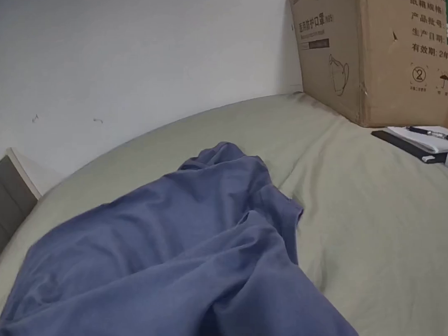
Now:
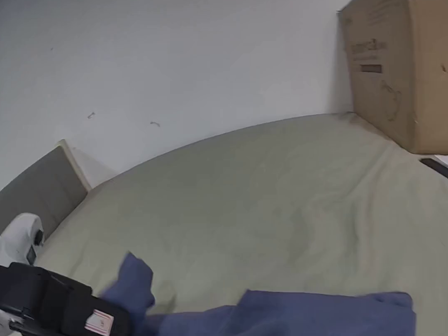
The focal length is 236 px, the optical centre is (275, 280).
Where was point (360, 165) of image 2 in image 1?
[305, 141]
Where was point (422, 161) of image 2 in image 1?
[374, 133]
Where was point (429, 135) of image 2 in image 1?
[381, 106]
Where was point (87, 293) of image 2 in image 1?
moved
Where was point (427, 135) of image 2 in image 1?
[378, 107]
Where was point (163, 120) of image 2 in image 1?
[107, 116]
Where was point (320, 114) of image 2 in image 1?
[268, 96]
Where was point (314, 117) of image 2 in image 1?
[261, 99]
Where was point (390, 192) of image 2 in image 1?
[337, 165]
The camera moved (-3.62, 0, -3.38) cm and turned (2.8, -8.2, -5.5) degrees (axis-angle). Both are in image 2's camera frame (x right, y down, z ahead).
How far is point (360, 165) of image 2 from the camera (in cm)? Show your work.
Match in image 1: (305, 141)
Lens distortion: too large to triangulate
Estimated depth ~ 43.7 cm
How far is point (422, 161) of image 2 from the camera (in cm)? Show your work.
Match in image 1: (374, 133)
Lens distortion: too large to triangulate
Estimated depth ~ 42.5 cm
